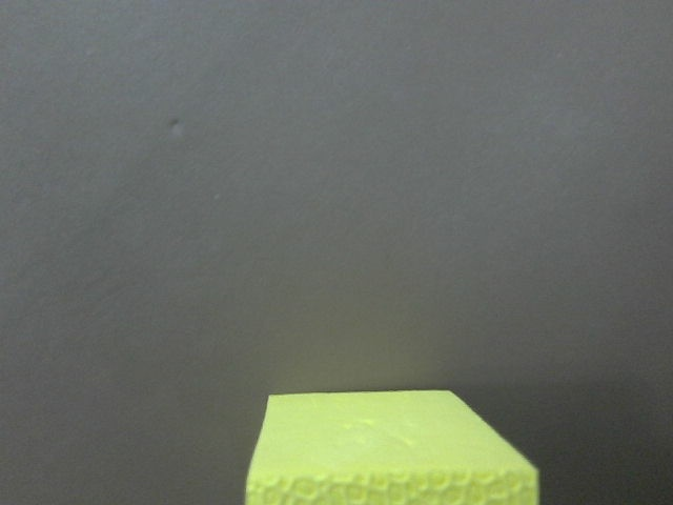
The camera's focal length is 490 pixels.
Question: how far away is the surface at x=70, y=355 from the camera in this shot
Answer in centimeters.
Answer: 14.9

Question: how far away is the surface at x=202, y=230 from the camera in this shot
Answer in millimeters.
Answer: 155

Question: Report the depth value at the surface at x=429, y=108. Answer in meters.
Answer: 0.167

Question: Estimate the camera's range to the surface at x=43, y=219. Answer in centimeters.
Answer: 14.9

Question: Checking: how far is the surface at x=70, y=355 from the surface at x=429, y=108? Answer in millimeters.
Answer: 140

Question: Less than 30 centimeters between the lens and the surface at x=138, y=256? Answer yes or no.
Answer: yes

